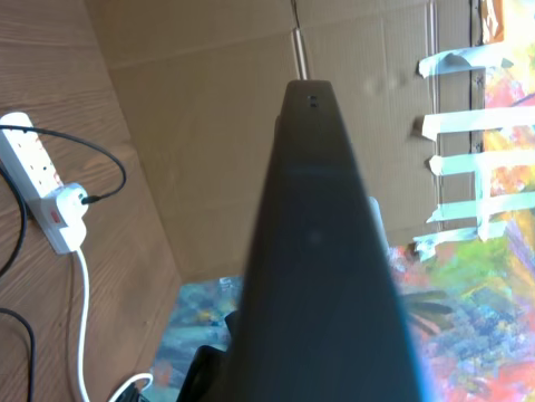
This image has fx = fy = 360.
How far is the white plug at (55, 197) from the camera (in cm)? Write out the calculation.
Real size ≈ 17.8 cm
Endpoints: (15, 130), (81, 240)
Size in the image = √((81 - 15)² + (240 - 130)²) = 128 px
Depth = focal length × real size / size in the image = 360 × 17.8 / 128 = 50.1 cm
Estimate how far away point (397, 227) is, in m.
1.009
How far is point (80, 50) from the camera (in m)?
0.720
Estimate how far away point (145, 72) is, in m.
0.834
